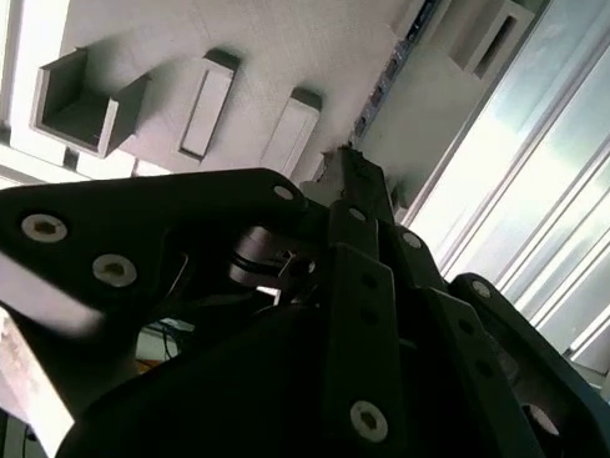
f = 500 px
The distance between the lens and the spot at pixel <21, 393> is 3.0in.
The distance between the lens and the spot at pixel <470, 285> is 4.9in.
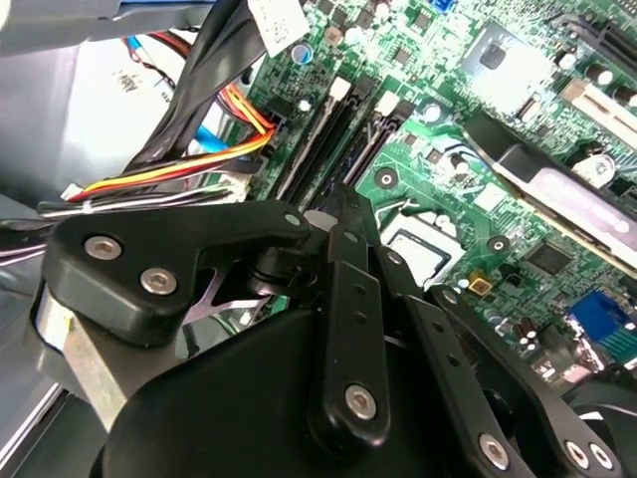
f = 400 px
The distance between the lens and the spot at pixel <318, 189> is 8.1in.
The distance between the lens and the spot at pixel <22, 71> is 8.2in.
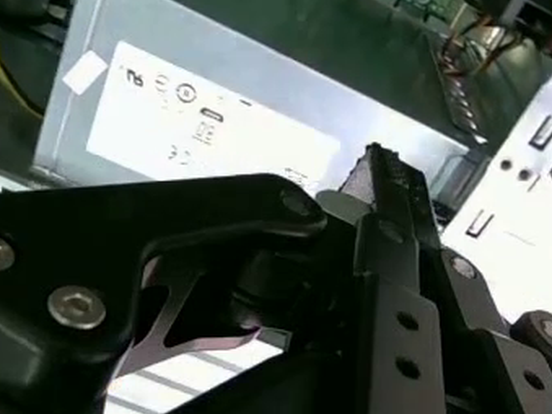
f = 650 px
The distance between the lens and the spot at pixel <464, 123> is 9.1in.
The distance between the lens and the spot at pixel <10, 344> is 2.9in.
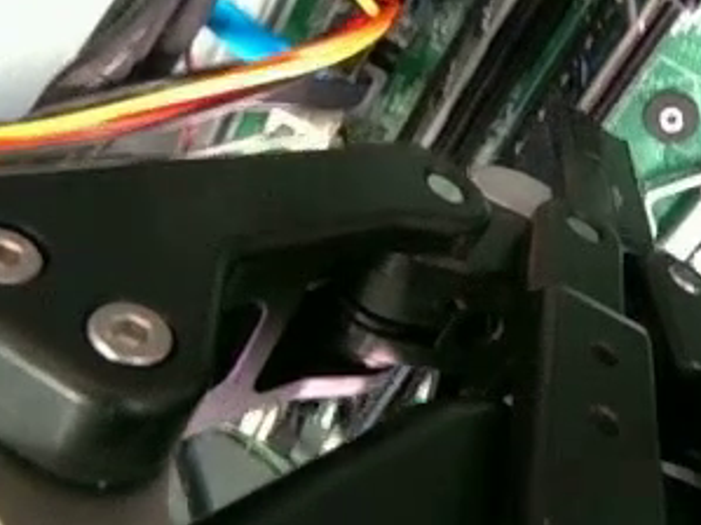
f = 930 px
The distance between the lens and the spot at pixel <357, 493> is 3.0in.
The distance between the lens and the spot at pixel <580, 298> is 4.0in.
